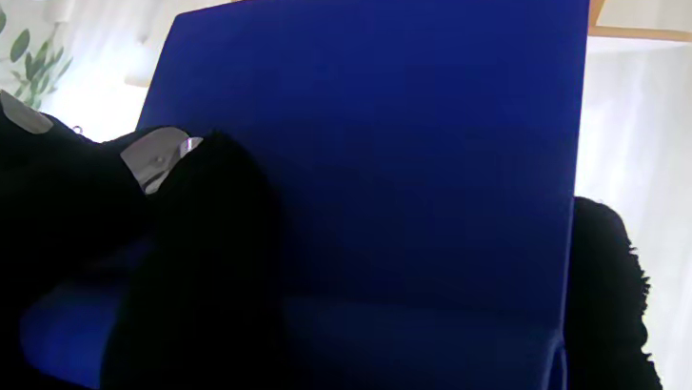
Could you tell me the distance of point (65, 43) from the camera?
83.1cm

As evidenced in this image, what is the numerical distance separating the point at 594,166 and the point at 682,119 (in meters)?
0.06

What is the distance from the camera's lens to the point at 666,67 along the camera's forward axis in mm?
365

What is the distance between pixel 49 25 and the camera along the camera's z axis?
34.29 inches

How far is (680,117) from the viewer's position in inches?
13.84

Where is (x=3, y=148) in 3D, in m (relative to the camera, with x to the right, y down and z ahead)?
(-0.087, -0.012, 0.135)

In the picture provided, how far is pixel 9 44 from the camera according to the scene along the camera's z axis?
2.922 feet

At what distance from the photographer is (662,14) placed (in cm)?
37.7

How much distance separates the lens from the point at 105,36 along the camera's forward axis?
775mm

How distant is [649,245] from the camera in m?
0.34

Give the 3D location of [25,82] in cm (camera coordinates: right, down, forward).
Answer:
(-51.9, -18.0, 86.9)

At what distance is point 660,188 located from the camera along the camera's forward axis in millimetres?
346

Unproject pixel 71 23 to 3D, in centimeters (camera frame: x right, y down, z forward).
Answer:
(-42.4, -26.3, 83.6)
